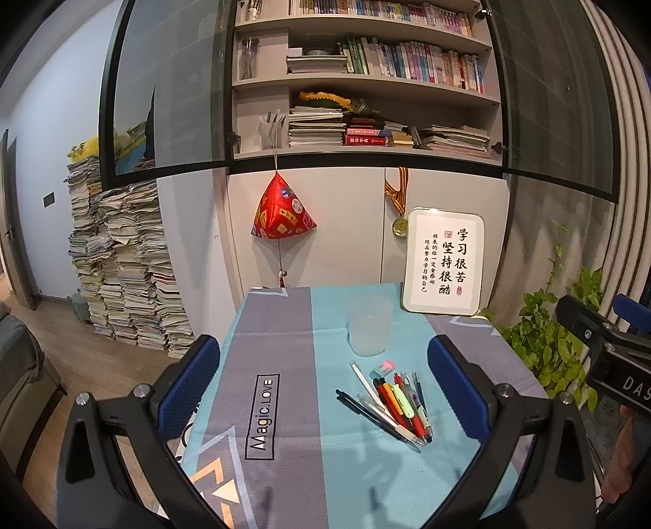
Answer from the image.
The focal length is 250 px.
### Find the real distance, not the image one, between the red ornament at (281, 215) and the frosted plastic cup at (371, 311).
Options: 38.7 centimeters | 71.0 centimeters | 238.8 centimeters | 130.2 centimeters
38.7 centimeters

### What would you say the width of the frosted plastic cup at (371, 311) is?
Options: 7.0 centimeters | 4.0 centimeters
7.0 centimeters

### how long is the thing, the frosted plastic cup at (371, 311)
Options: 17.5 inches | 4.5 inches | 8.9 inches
4.5 inches

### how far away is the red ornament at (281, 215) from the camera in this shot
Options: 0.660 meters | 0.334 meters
0.660 meters

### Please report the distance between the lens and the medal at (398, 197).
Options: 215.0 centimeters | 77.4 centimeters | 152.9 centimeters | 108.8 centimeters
77.4 centimeters

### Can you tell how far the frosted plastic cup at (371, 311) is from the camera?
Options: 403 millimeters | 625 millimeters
403 millimeters

